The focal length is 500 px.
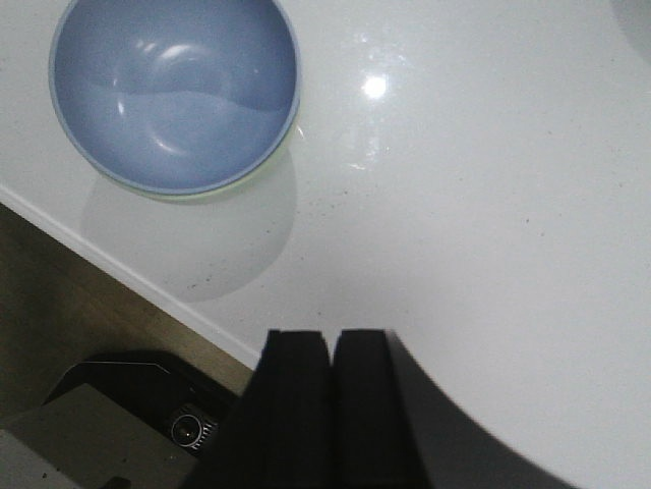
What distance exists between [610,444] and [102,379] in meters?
0.874

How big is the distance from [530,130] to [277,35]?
18.2 cm

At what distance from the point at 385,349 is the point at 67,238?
0.285 m

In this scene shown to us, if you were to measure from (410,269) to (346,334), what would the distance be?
21.6 centimetres

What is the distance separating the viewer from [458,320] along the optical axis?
12.22 inches

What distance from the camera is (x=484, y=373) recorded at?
0.302 metres

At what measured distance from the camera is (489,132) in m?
0.346

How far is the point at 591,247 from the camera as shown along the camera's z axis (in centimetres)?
32.3

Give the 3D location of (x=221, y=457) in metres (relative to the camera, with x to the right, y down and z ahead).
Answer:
(-0.015, 0.033, 0.074)

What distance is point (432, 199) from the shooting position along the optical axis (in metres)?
0.332

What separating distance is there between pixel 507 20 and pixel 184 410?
2.608 feet

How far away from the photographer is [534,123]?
0.348 m

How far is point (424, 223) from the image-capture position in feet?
1.075

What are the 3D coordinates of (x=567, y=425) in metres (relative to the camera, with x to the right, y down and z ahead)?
(0.142, 0.112, 0.294)

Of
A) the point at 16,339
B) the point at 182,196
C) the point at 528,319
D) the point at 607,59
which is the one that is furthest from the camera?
the point at 16,339

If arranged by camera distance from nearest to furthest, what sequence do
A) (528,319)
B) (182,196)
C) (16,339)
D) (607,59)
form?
(182,196), (528,319), (607,59), (16,339)

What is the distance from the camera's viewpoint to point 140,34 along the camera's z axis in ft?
1.041

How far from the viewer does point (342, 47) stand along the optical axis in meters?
0.367

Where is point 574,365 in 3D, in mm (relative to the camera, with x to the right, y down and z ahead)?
(151, 79, 303)

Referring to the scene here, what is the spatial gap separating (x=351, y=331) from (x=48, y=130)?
1.047ft

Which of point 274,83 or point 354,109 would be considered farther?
point 354,109

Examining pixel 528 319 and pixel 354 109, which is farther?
pixel 354 109

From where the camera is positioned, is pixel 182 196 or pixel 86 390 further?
pixel 86 390
